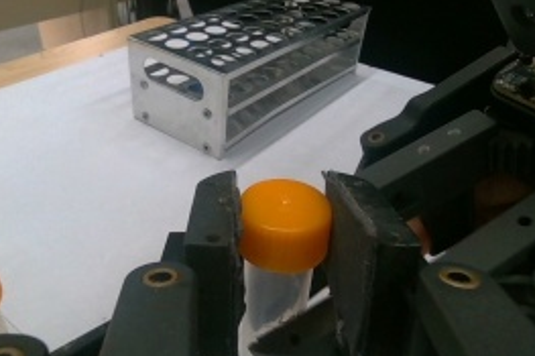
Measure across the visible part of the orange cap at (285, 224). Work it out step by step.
Actual span ≈ 2.1 cm
Edges: (283, 271), (288, 180)
Apparent span = √((288 - 283)² + (271 - 180)²) = 91 px
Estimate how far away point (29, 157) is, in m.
0.344
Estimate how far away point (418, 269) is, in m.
0.073
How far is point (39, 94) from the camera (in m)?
0.424
